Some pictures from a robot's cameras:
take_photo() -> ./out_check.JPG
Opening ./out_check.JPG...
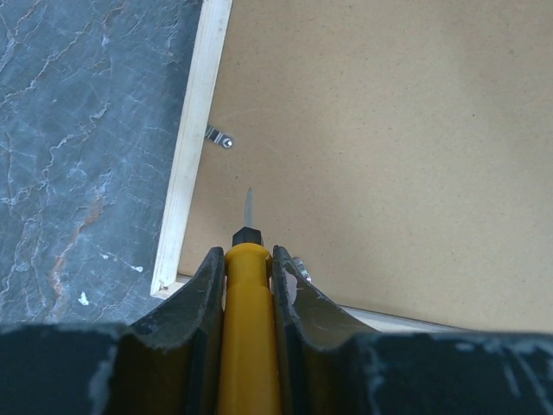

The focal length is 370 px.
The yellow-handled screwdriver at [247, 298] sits 110 mm from the camera.
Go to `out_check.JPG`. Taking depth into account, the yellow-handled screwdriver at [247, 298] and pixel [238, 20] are 178 mm apart.
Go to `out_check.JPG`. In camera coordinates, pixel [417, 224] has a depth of 270 mm.
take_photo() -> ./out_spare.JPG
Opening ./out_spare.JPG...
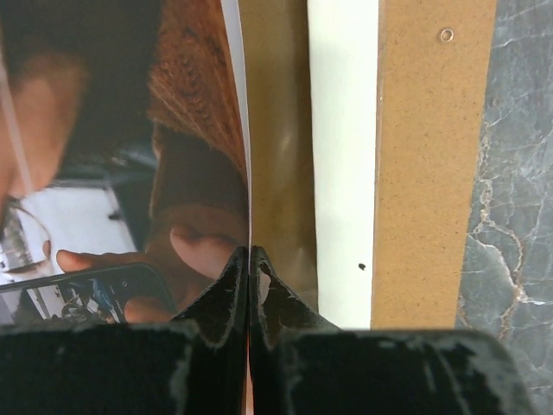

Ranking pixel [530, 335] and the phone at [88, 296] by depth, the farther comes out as the phone at [88, 296].
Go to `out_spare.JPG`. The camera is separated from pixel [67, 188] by 175 mm.
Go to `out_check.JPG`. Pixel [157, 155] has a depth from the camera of 240 mm.
